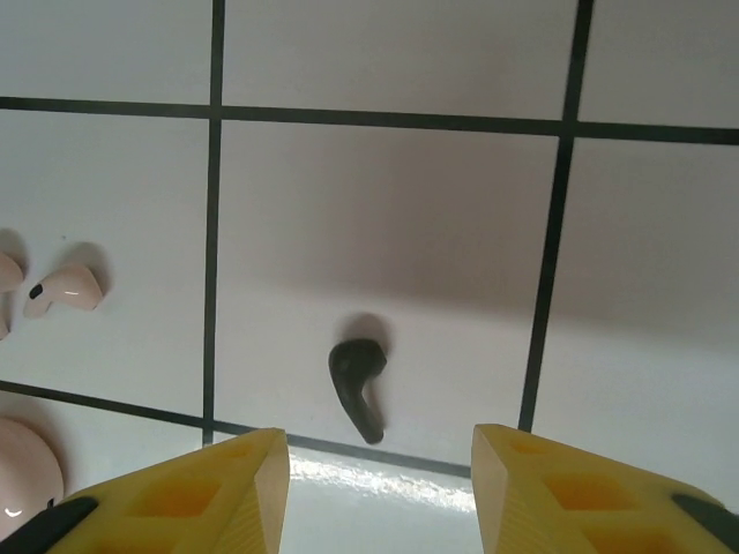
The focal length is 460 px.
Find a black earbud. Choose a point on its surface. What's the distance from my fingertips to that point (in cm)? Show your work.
Where the fingertips would meet: pixel (379, 450), depth ≈ 9.3 cm
Black earbud: pixel (356, 387), depth ≈ 12.9 cm
Forward = object depth - fingertip depth = 12.9 - 9.3 = 3.6 cm
Right of the fingertips ≈ -0.6 cm
Down from the fingertips ≈ -0.5 cm
Straight-line distance = √(forward² + right² + down²) = √(3.6² + (-0.6)² + (-0.5)²) = 3.7 cm
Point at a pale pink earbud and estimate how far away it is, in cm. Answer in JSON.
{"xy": [67, 287], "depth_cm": 14.3}
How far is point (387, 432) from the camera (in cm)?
14.0
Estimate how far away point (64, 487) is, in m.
0.165
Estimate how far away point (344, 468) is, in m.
0.144
